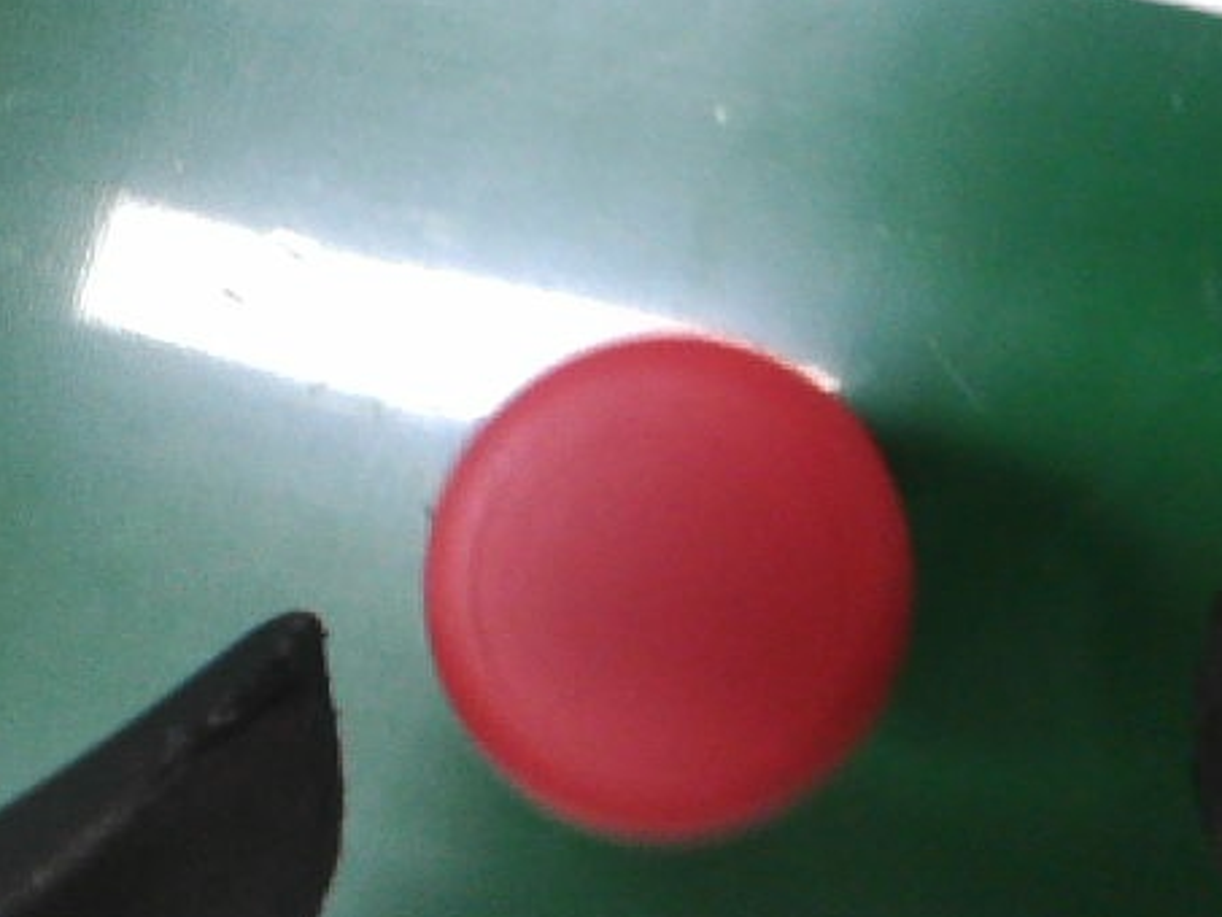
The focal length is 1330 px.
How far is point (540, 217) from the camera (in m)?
0.180
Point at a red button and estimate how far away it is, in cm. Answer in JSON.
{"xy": [670, 562], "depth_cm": 11.1}
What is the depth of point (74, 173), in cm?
18.2
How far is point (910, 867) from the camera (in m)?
0.173
